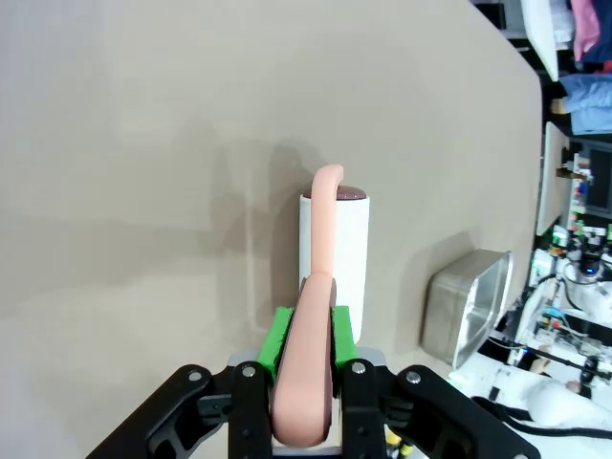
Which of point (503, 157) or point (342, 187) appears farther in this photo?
point (503, 157)

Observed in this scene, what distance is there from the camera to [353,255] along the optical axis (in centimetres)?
20.6

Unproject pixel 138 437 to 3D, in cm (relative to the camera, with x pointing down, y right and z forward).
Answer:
(5.5, -4.6, 7.6)

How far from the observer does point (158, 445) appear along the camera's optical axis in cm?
7.9

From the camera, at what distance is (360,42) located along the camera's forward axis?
0.789 ft

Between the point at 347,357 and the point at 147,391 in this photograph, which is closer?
the point at 347,357

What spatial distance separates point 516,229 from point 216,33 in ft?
2.361

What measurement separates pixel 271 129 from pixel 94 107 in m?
0.105

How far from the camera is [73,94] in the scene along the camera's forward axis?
4.93 inches

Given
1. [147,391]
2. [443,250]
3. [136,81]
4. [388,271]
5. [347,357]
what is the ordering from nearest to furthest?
[347,357] < [136,81] < [147,391] < [388,271] < [443,250]

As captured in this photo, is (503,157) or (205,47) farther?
(503,157)

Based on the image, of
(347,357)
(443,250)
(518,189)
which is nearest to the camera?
(347,357)

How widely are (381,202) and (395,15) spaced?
0.172m

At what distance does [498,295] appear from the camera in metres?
0.477

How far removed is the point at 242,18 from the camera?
0.173 meters

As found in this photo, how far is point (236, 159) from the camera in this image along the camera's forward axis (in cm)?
19.4

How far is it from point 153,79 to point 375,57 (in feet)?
0.595

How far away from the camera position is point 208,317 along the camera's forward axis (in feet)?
0.662

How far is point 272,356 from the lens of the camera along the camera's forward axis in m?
0.117

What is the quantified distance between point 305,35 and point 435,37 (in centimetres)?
19.0

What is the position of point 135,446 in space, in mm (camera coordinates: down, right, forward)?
(57, -45, 73)

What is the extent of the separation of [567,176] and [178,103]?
238.7 cm

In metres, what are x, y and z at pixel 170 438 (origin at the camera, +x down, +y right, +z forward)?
(0.061, -0.040, 0.085)
